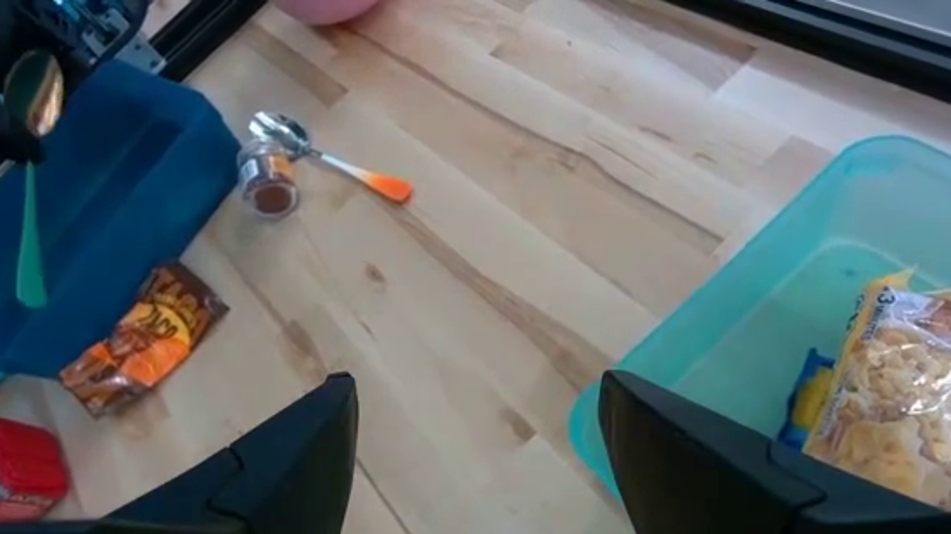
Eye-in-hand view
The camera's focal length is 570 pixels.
**Would a small move of the gripper to the camera's left take it farther from the yellow chicken ramen pack at (903,429)?**
yes

**Between saying the yellow chicken ramen pack at (903,429) is on the photo's right and saying it is on the photo's left, which is the mistake, the second or the first?**
the second

